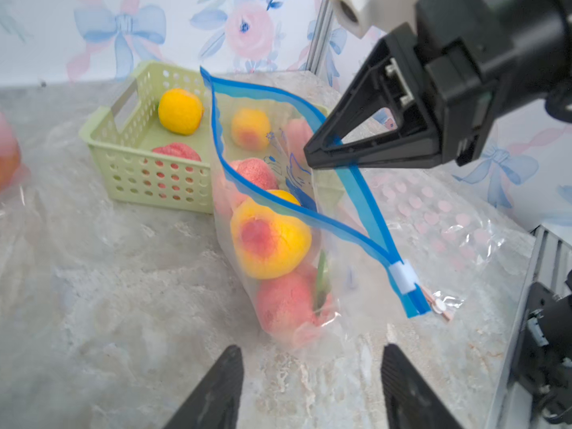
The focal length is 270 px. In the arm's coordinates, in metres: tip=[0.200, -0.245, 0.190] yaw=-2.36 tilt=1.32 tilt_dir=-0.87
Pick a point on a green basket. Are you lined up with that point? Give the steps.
Green basket: at (122, 152)
Going straight down, the gripper lands: below the picture
Offset right in the picture ≈ -0.171 m
Offset up in the picture ≈ 0.195 m
Picture right, in the arm's axes = (cos(yaw), sin(yaw)) = (cos(-2.36), sin(-2.36)) = (-0.710, -0.704)
Picture up, in the arm's axes = (-sin(yaw), cos(yaw)) = (0.704, -0.710)
Move = offset right · picture right + offset up · picture up = -0.171 · (-0.710, -0.704) + 0.195 · (0.704, -0.710) = (0.259, -0.018) m
Target = tip + move = (0.200, -0.245) + (0.259, -0.018) = (0.459, -0.263) m
Length of the move = √(0.259² + (-0.018)²) = 0.260 m
Lined up (within 0.02 m)? 0.260 ≥ 0.02, so no
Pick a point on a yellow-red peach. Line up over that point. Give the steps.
Yellow-red peach: at (267, 240)
Going straight down, the gripper lands: below the picture
Offset right in the picture ≈ -0.019 m
Offset up in the picture ≈ 0.078 m
Picture right, in the arm's axes = (cos(yaw), sin(yaw)) = (cos(-2.36), sin(-2.36)) = (-0.710, -0.704)
Picture up, in the arm's axes = (-sin(yaw), cos(yaw)) = (0.704, -0.710)
Move = offset right · picture right + offset up · picture up = -0.019 · (-0.710, -0.704) + 0.078 · (0.704, -0.710) = (0.068, -0.042) m
Target = tip + move = (0.200, -0.245) + (0.068, -0.042) = (0.268, -0.287) m
Length of the move = √(0.068² + (-0.042)²) = 0.080 m
Already lined up (within 0.02 m)? 0.080 ≥ 0.02, so no
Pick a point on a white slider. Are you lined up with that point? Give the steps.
White slider: at (405, 276)
Going straight down, the gripper lands: below the picture
Offset right in the picture ≈ 0.048 m
Offset up in the picture ≈ 0.040 m
Picture right, in the arm's axes = (cos(yaw), sin(yaw)) = (cos(-2.36), sin(-2.36)) = (-0.710, -0.704)
Picture up, in the arm's axes = (-sin(yaw), cos(yaw)) = (0.704, -0.710)
Move = offset right · picture right + offset up · picture up = 0.048 · (-0.710, -0.704) + 0.040 · (0.704, -0.710) = (-0.006, -0.062) m
Target = tip + move = (0.200, -0.245) + (-0.006, -0.062) = (0.194, -0.307) m
Length of the move = √((-0.006)² + (-0.062)²) = 0.062 m
Lined up (within 0.02 m)? 0.062 ≥ 0.02, so no
